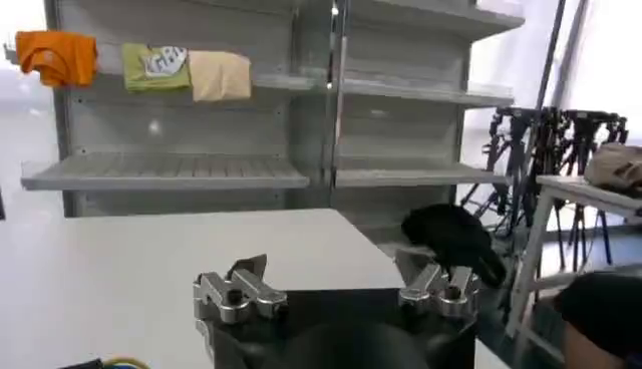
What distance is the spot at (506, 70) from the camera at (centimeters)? about 211.9 cm
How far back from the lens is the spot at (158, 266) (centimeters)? about 45.5 cm
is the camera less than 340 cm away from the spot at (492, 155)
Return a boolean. true
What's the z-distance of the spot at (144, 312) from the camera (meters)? about 0.358 m
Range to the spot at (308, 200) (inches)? about 53.1 in
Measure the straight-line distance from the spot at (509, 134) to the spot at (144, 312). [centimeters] about 195.9 cm
